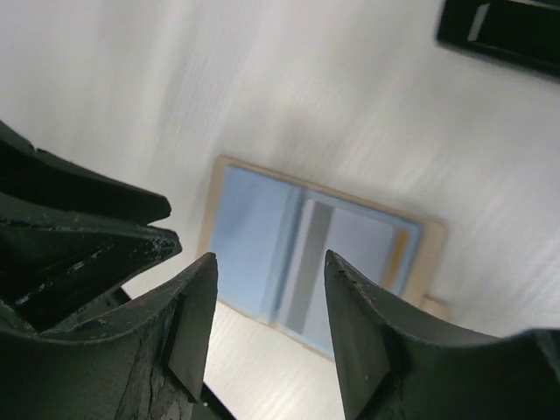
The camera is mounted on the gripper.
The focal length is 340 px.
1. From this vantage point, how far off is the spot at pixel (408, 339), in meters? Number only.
0.061
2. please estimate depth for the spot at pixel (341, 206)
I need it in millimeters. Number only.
206
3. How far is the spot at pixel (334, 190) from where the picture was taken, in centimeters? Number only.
20.7
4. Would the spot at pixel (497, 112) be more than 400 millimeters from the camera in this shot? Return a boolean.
false
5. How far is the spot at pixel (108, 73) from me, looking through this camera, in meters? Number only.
0.309
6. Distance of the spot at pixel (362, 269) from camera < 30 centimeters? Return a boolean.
true
